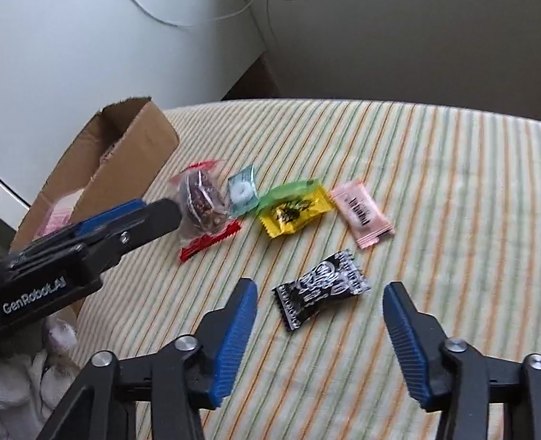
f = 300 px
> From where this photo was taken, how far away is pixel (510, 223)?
Approximately 129 mm.
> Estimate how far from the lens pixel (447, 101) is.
Approximately 531 mm.
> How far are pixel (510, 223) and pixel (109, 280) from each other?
Approximately 317 mm.
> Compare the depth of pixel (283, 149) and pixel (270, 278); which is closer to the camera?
Pixel (270, 278).
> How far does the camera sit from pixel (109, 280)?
Approximately 246 mm.
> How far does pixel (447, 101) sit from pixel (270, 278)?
Approximately 602 mm.
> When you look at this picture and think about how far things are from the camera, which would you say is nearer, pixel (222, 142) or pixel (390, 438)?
Pixel (390, 438).
